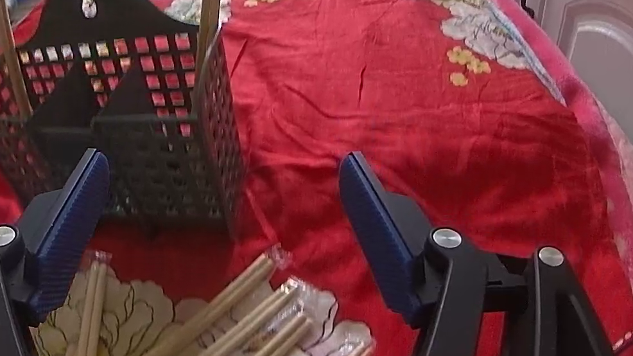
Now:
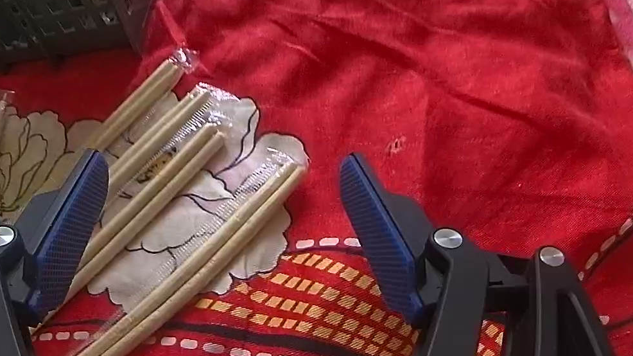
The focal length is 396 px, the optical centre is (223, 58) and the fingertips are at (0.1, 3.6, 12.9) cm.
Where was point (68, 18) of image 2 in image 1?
[169, 196]
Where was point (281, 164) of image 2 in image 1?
[355, 345]
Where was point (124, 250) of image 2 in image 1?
out of view
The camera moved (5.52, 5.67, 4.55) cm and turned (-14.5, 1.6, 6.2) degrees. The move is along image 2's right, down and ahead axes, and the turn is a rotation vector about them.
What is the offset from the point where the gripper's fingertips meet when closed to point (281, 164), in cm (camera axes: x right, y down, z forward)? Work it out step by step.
In image 1: (355, 345)
Lens distortion: too large to triangulate
Depth by eye ≈ 14.5 cm
Right of the camera = (x − centre x) × depth / focal length = (281 − 223) × 14.5 / 396 = 2.1 cm
Down from the camera = (y − centre y) × depth / focal length = (164 − 58) × 14.5 / 396 = 3.9 cm
Offset = (right, down, depth) − fingertips = (2.1, 3.9, 14.5) − (0.1, 3.6, 12.9) = (2.0, 0.3, 1.6) cm
Would closing now pinch that exact spot? maybe
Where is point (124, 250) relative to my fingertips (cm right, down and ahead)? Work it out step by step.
In image 1: out of view, so can't triangulate
Depth by eye ≈ 13.7 cm
Right of the camera ≈ -3.8 cm
Down from the camera ≈ 7.4 cm
Offset = (right, down, depth) − fingertips = (-3.8, 7.4, 13.7) − (0.1, 3.6, 12.9) = (-3.9, 3.8, 0.8) cm
Would closing now pinch that exact spot? no
